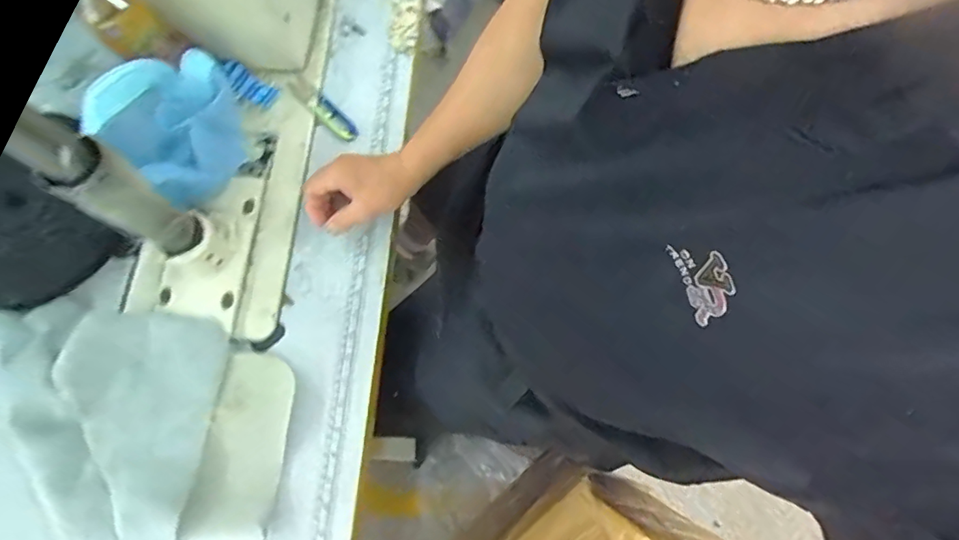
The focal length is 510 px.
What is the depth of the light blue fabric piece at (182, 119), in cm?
57.1
